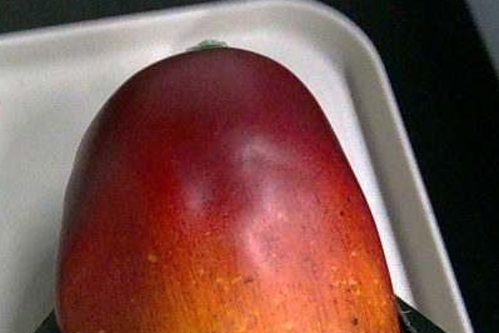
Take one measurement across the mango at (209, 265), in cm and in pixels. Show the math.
Physical size ≈ 5.4 cm
Edge pixels: (58, 265), (385, 265)
Size in pixels = 385 - 58 = 327 px
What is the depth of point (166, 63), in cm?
9.7
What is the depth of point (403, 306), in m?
0.090
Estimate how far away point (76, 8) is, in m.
0.182
